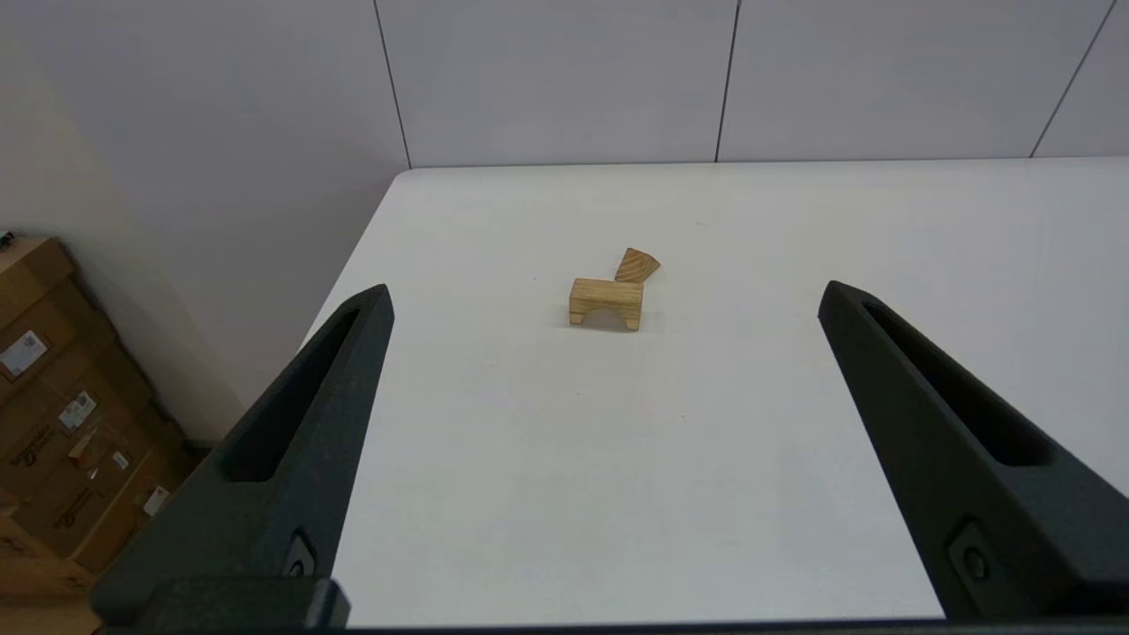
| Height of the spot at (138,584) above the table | 26.5 cm. |
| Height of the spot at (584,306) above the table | 2.1 cm. |
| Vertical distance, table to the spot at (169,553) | 26.5 cm. |
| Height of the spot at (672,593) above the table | 0.0 cm. |
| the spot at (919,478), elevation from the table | 24.8 cm. |
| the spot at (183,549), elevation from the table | 26.5 cm. |
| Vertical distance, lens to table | 32.5 cm. |
